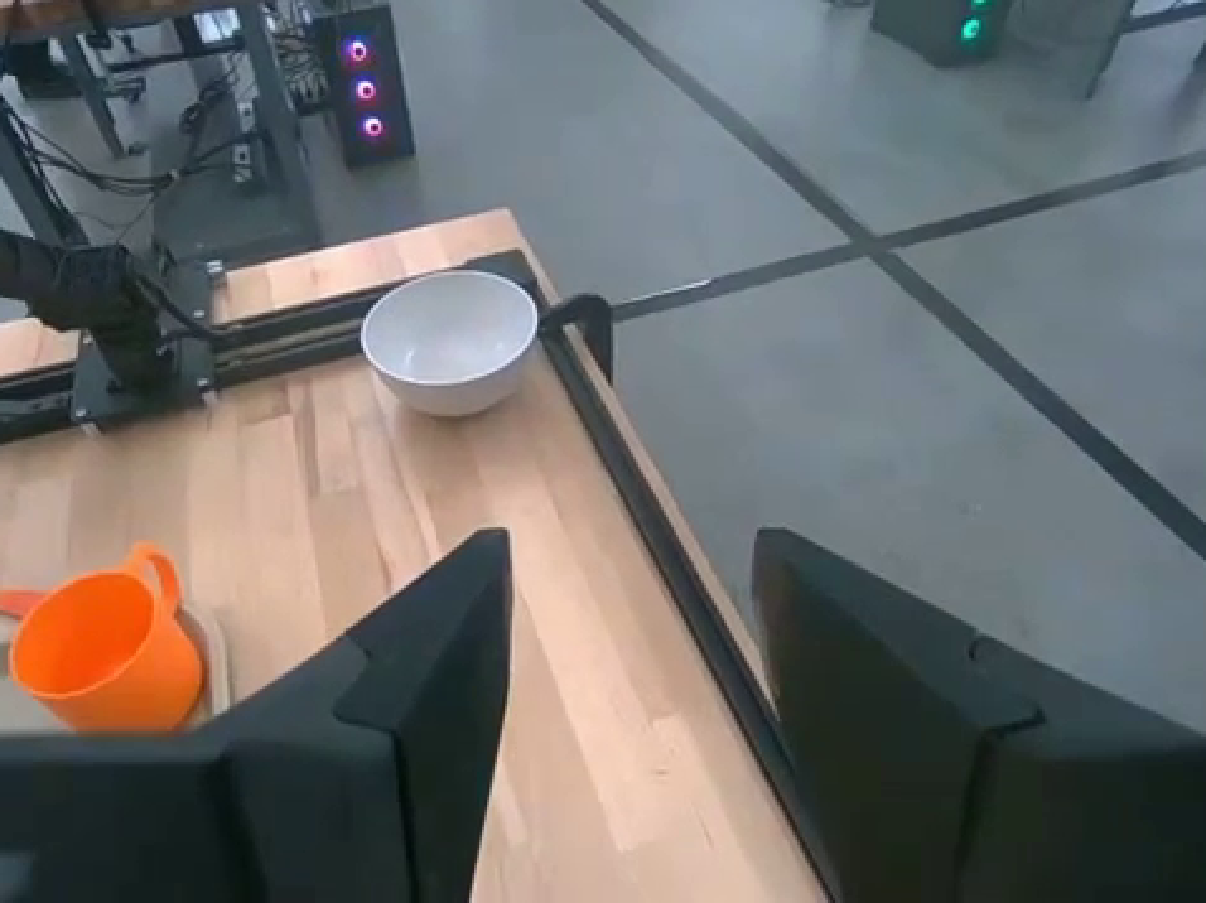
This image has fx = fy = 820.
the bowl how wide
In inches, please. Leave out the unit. 5.8
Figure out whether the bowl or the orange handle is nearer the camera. orange handle
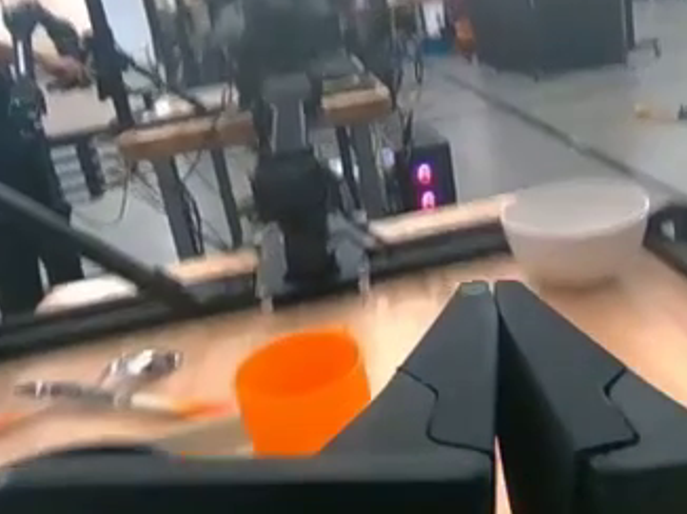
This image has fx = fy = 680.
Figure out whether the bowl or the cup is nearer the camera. cup
